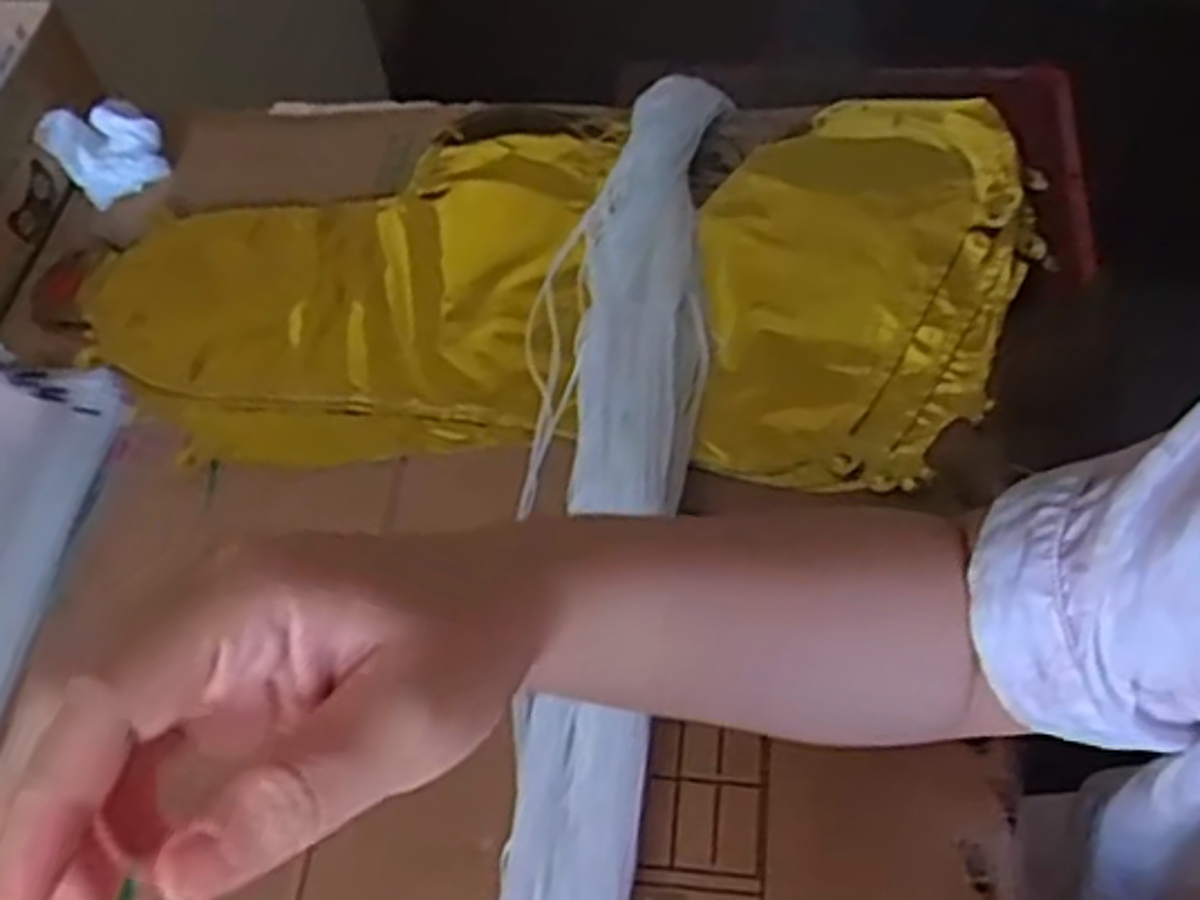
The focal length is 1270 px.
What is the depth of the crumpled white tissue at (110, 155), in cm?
65.8
